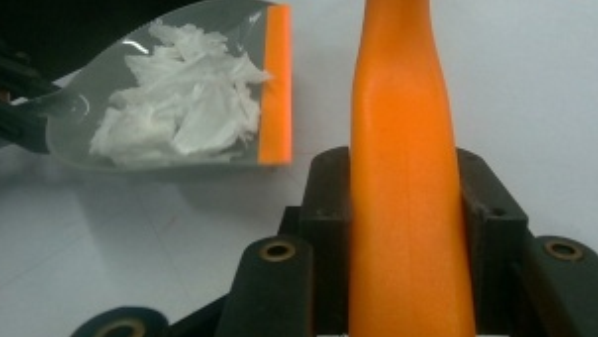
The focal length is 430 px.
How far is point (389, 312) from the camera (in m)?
0.074
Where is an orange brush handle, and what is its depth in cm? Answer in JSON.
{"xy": [410, 322], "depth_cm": 7.2}
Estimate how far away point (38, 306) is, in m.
0.260
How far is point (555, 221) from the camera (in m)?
0.231
